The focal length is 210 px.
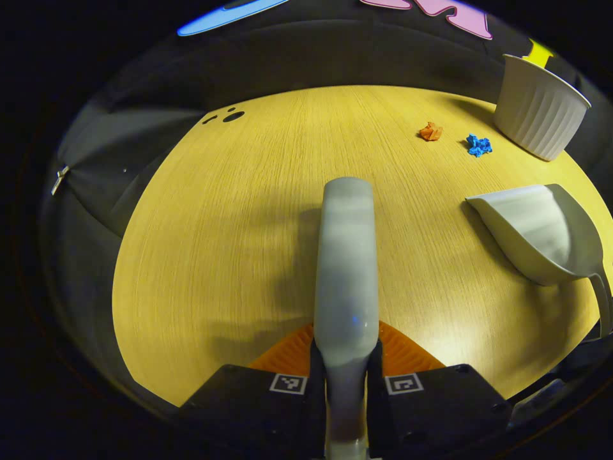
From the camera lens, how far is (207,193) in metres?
0.27

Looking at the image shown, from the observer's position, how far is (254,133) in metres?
0.33

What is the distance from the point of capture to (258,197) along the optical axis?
242mm

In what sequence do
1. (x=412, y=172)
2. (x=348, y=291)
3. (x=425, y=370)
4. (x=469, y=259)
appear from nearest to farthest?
(x=425, y=370)
(x=348, y=291)
(x=469, y=259)
(x=412, y=172)

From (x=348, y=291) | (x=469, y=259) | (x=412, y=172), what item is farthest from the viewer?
(x=412, y=172)

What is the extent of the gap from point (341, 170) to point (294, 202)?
0.08m

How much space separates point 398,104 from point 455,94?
0.28m

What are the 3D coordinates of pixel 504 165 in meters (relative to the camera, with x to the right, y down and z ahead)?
(0.314, -0.128, 0.199)

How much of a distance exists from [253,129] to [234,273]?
307 millimetres

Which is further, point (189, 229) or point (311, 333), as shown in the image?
point (189, 229)

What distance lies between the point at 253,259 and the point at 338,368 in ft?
0.47

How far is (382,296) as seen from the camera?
162 millimetres

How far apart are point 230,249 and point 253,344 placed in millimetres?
114

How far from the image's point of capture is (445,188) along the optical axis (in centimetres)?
20.0

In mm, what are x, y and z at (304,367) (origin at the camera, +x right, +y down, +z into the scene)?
(-5, 75, 78)

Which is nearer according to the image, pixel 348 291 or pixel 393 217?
pixel 348 291

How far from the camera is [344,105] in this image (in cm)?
33.8

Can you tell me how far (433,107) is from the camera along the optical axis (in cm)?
30.3

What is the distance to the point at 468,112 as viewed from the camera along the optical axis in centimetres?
28.7

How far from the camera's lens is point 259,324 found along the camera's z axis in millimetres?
166

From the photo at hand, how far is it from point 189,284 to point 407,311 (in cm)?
23.2

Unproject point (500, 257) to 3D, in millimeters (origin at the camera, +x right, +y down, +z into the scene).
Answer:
(205, 33, 143)

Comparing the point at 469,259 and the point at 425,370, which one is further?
the point at 469,259
